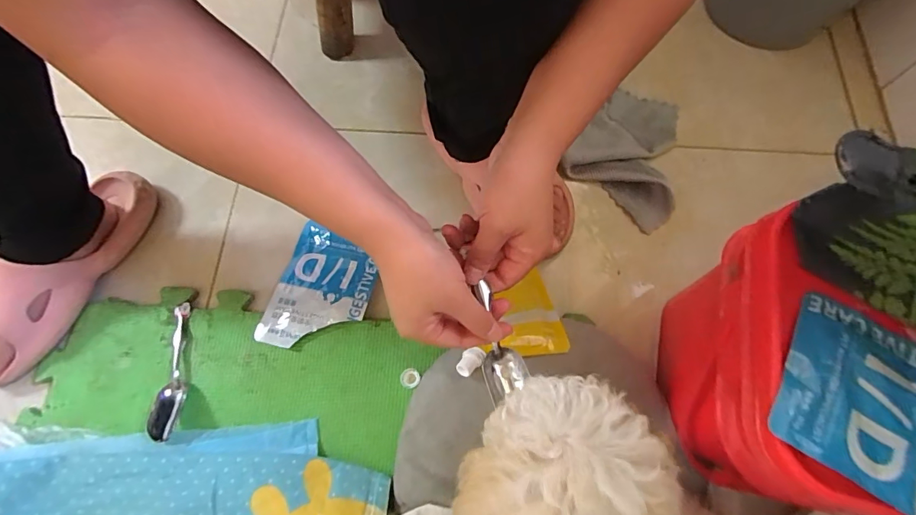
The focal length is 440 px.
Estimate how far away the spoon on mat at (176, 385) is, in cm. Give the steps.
Opposite edges: (191, 303), (158, 442)
Actual span ≈ 14.9 cm
Span in the image = √((191 − 158)² + (442 − 303)²) = 143 px
Distance from the camera = focal length × actual span / span in the image = 440 × 14.9 / 143 = 45.8 cm
